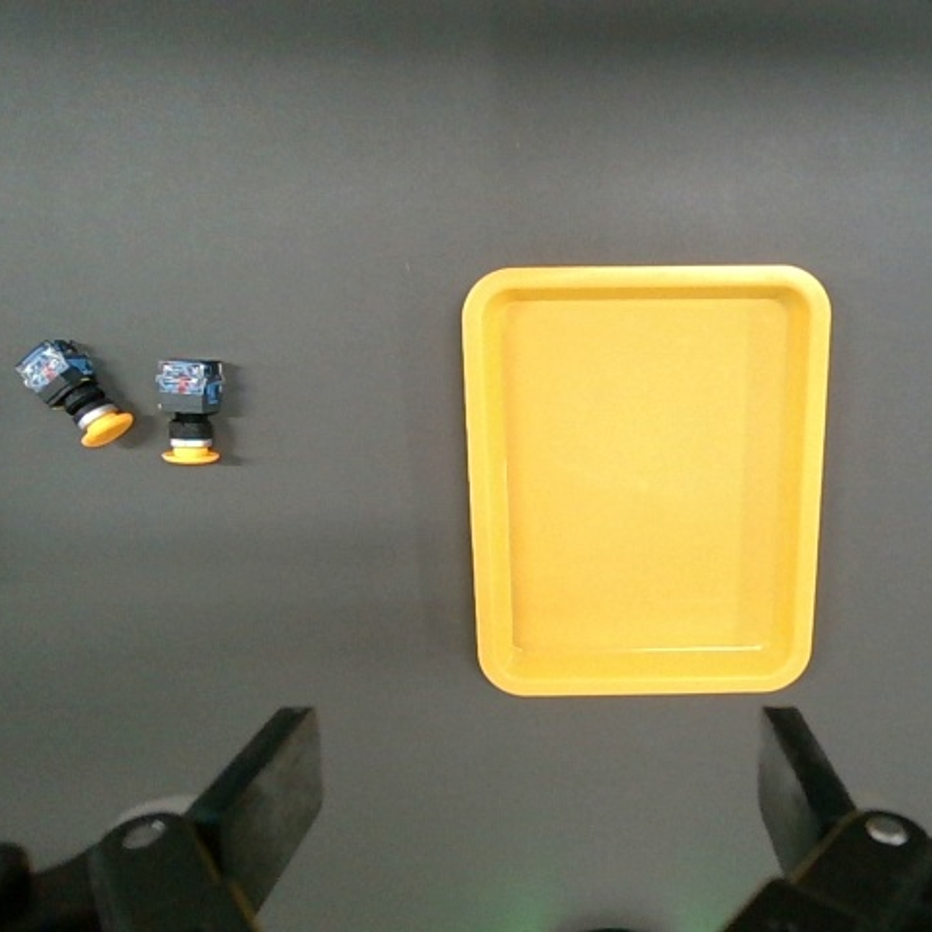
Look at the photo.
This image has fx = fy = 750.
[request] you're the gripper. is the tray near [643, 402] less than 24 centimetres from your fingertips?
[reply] no
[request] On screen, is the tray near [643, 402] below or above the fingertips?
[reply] above
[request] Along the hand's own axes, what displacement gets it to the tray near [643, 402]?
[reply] right by 6.8 centimetres, up by 6.2 centimetres and forward by 42.5 centimetres
